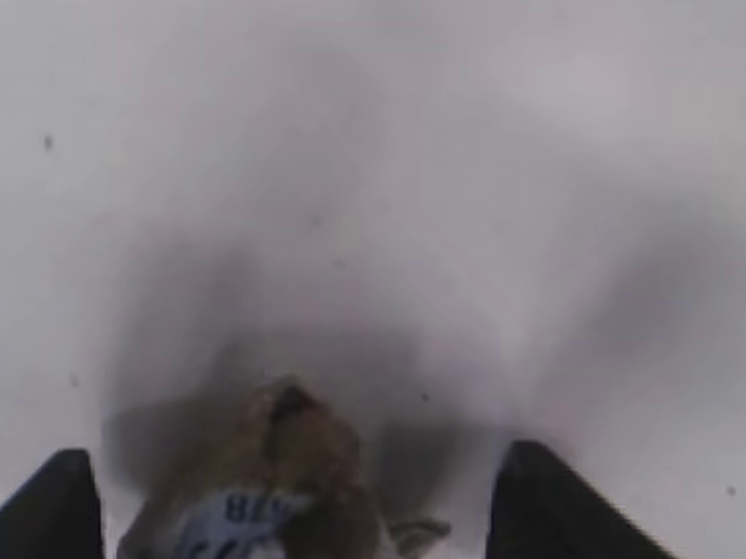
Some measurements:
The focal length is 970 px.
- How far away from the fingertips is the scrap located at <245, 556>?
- 0.8in.
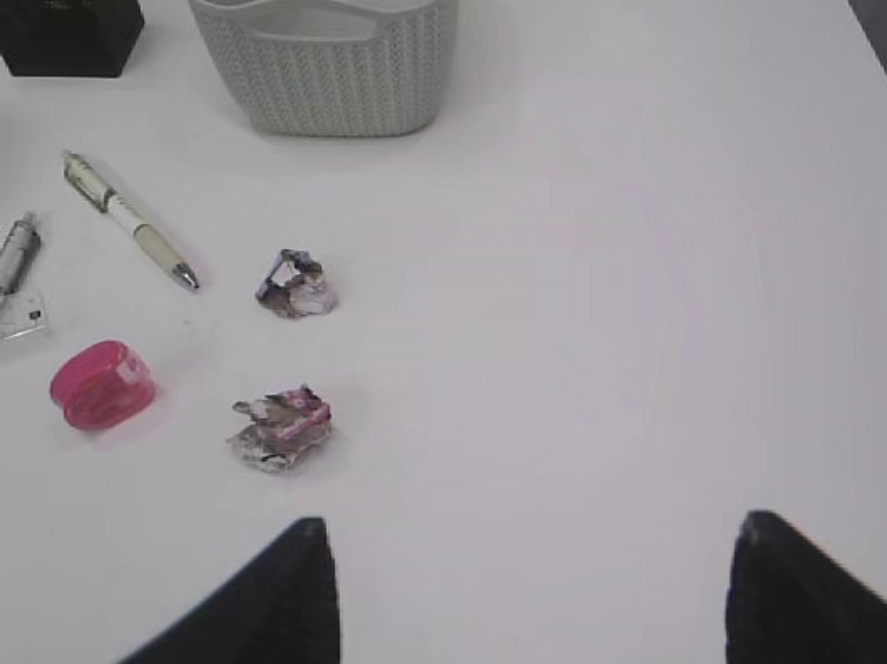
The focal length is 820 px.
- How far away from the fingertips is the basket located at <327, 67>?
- 16.6in.
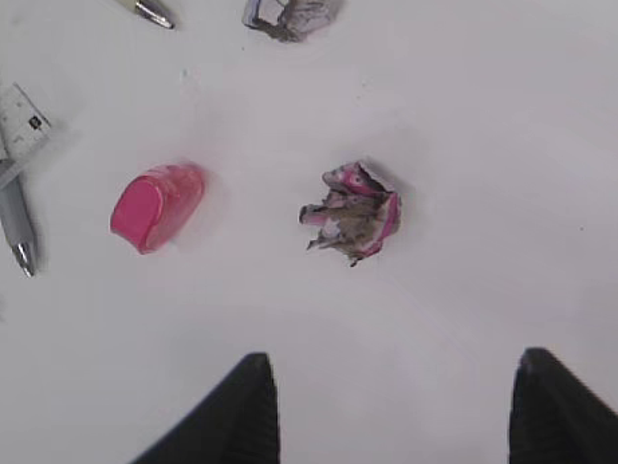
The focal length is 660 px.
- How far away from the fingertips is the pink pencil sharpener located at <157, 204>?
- 7.1in.
